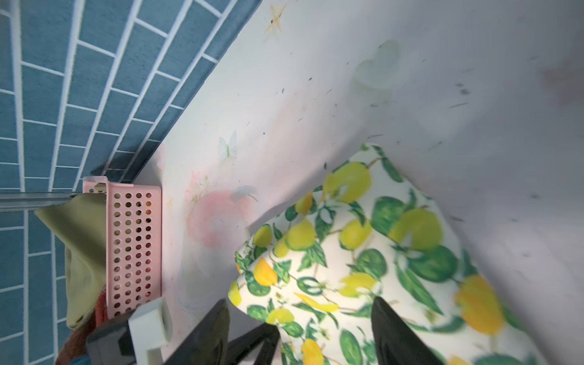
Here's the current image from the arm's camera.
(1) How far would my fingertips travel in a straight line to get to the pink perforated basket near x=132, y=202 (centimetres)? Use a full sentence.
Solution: From the end effector fingertips to the pink perforated basket near x=132, y=202 it is 39.9 cm.
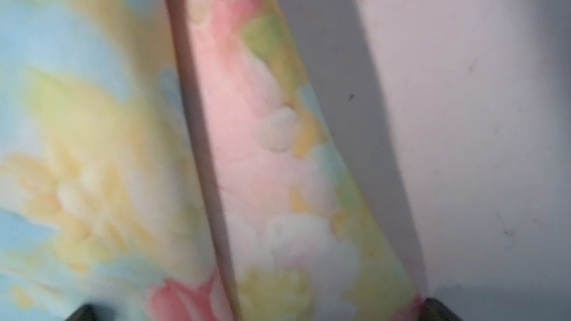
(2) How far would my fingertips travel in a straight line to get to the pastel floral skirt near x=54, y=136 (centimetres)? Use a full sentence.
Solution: From the end effector fingertips to the pastel floral skirt near x=54, y=136 it is 6.8 cm.
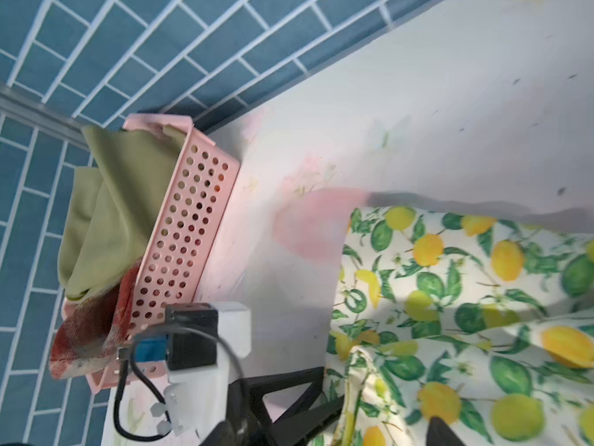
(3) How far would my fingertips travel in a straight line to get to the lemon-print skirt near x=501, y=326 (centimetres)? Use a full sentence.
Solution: From the end effector fingertips to the lemon-print skirt near x=501, y=326 it is 15.4 cm.
